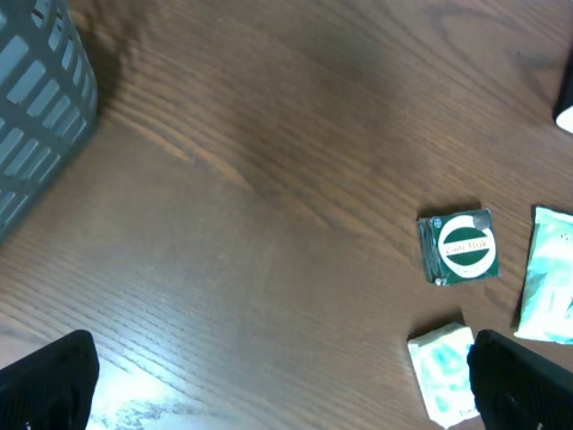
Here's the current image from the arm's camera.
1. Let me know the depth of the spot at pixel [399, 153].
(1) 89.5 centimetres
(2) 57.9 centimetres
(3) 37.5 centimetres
3
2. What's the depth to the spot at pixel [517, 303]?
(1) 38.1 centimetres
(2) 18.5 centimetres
1
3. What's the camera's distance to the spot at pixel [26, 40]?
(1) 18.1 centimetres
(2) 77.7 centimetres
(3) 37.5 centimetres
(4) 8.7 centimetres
1
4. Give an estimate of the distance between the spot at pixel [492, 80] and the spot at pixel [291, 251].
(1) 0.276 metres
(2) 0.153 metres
1
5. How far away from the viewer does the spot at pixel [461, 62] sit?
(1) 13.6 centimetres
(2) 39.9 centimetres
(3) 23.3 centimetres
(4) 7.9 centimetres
2
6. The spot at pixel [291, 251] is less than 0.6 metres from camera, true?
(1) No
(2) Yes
2
